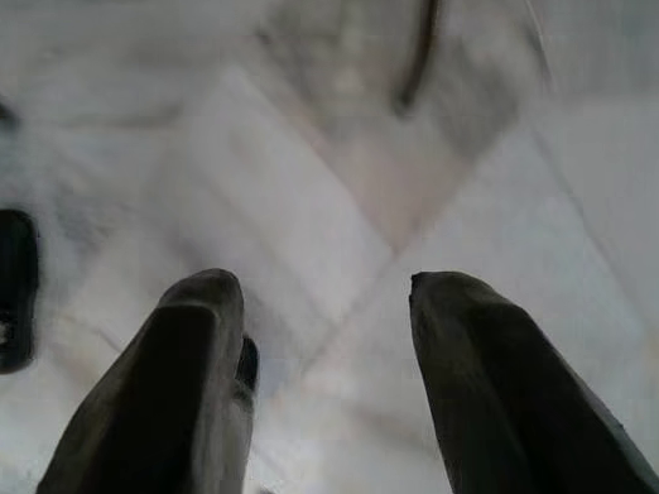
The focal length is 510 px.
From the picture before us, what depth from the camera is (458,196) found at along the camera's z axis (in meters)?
0.66

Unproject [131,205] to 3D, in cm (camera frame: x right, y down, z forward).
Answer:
(-24.5, -5.2, 61.1)

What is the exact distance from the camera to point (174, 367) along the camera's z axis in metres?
0.06

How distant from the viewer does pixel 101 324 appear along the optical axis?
0.61 m

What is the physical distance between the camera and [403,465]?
2.194ft

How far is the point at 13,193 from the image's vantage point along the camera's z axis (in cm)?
59.3

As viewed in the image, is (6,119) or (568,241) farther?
(568,241)

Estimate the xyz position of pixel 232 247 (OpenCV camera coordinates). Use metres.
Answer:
(-0.122, 0.000, 0.630)

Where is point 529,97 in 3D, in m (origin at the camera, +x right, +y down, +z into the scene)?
(0.254, -0.190, 0.659)

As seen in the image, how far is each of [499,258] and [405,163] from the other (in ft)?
0.57

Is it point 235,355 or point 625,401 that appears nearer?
point 235,355

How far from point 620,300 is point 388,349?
32.4cm

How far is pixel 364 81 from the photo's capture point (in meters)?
0.64

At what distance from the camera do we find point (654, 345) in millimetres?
711

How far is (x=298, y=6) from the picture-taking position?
2.039 feet

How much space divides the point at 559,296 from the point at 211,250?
46.1cm

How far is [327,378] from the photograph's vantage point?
0.65 meters

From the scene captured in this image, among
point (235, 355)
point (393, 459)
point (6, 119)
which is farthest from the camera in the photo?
point (393, 459)

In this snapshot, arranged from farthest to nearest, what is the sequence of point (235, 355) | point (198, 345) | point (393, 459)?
point (393, 459)
point (235, 355)
point (198, 345)

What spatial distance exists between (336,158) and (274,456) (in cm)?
39.1

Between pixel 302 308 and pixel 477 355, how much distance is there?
0.58 metres

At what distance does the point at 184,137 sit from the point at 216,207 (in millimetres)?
95

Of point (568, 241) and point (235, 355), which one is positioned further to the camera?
point (568, 241)
